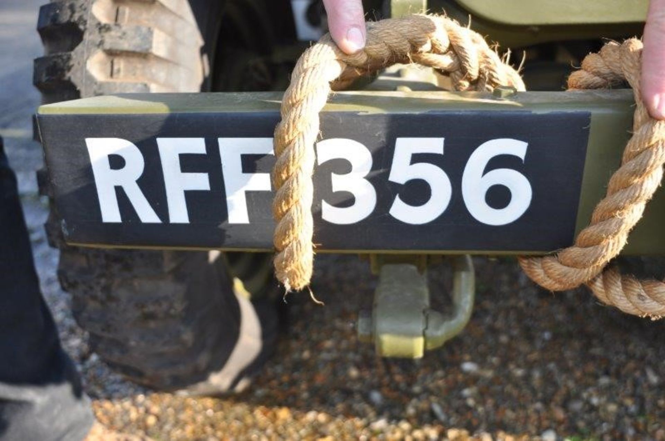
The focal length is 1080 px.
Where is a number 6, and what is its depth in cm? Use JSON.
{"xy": [495, 178], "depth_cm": 77.8}
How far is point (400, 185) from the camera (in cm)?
78.3
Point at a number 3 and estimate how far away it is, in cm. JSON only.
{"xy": [348, 180], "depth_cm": 78.5}
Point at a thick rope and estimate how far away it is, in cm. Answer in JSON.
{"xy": [342, 71], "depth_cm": 79.1}
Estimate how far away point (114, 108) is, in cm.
79.5
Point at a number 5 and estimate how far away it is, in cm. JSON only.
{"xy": [422, 173], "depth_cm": 78.0}
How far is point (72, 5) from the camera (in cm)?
100.8
